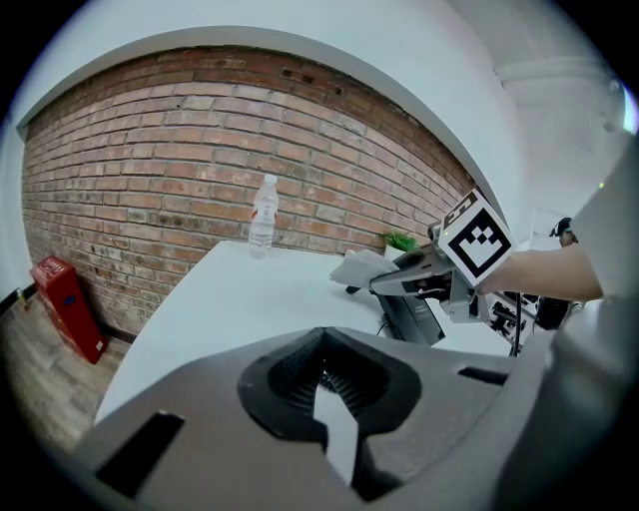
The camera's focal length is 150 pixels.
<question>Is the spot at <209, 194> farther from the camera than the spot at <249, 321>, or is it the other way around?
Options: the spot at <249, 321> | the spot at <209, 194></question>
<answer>the spot at <209, 194></answer>
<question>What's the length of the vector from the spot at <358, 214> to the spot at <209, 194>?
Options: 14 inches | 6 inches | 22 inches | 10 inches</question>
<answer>22 inches</answer>
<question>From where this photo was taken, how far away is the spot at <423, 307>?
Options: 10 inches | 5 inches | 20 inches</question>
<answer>10 inches</answer>
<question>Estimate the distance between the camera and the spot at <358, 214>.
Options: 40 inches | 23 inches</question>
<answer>23 inches</answer>
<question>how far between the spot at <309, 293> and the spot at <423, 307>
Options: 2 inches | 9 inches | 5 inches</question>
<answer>9 inches</answer>
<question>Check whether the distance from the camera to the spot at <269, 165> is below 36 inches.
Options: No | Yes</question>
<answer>Yes</answer>
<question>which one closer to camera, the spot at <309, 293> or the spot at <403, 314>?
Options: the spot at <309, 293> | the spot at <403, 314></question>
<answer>the spot at <403, 314></answer>
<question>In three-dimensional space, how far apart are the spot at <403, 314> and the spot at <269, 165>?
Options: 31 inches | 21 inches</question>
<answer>21 inches</answer>
